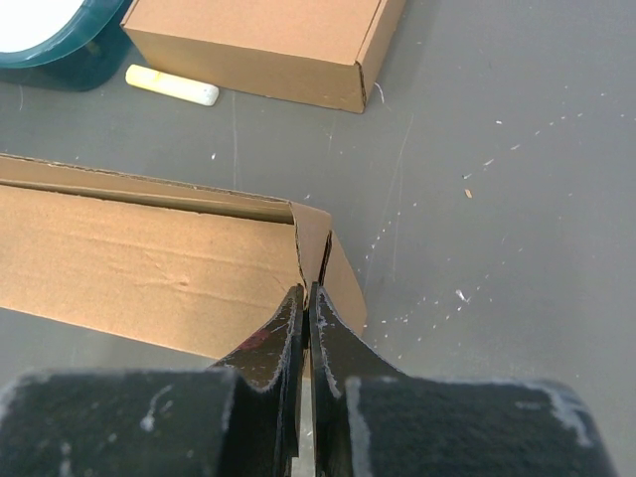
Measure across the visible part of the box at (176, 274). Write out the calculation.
Real size ≈ 7.4 cm
Edge pixels: (165, 346), (191, 185)
Apparent size = √((191 − 165)² + (346 − 185)²) = 163 px
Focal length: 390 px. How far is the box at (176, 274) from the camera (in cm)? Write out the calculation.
Depth = focal length × real size ÷ apparent size = 390 × 7.4 ÷ 163 = 17.7 cm
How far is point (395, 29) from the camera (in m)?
0.40
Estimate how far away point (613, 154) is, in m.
0.32
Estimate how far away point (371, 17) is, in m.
0.34
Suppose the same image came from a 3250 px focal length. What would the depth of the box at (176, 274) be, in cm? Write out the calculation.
Depth = focal length × real size ÷ apparent size = 3250 × 7.4 ÷ 163 = 147.5 cm
